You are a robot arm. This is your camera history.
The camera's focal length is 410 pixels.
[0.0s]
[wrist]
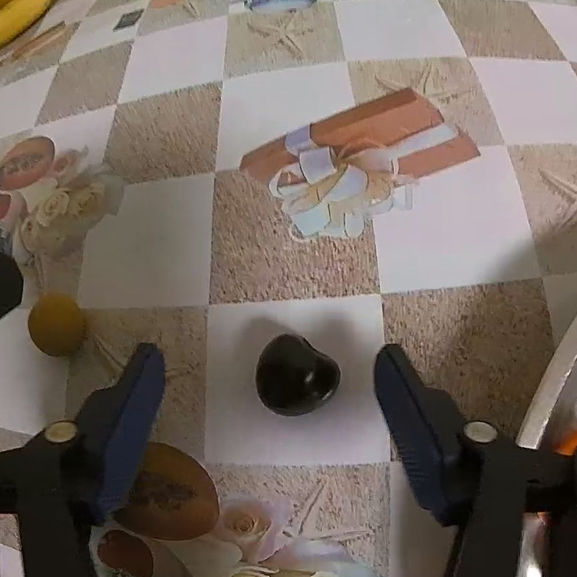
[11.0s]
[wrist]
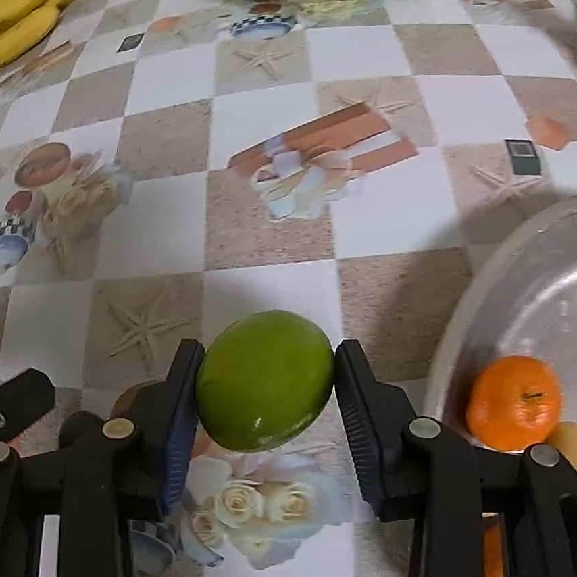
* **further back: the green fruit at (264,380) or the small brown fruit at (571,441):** The small brown fruit.
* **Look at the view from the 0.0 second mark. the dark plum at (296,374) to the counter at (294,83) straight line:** 14.4 cm.
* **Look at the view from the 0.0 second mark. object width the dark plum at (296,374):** 2.7 cm.
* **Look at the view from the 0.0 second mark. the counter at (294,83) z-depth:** 20.1 cm.
